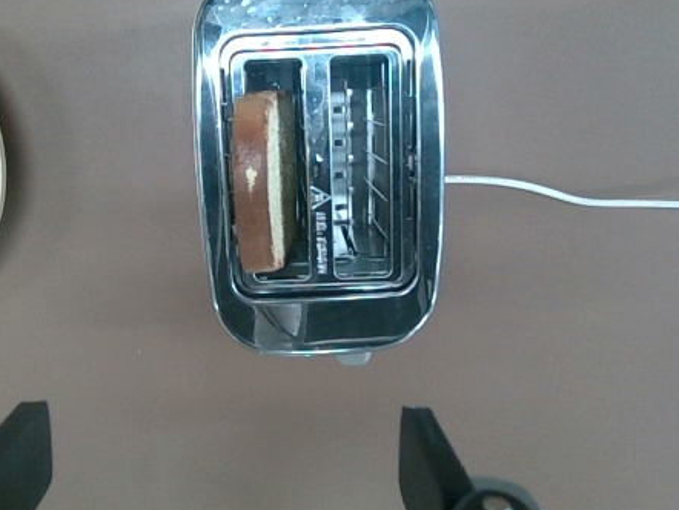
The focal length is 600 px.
- According to the camera on the gripper, do we move up or down to point at the bread at 264,155?
- It has to go up to point at the bread at 264,155.
- How far forward is the toaster at 331,33, measured from the fingertips along where the gripper points in mm? A rough figure will do.
- The toaster at 331,33: 208 millimeters.
- The toaster at 331,33 left of the gripper? Reply YES or NO.
- NO.
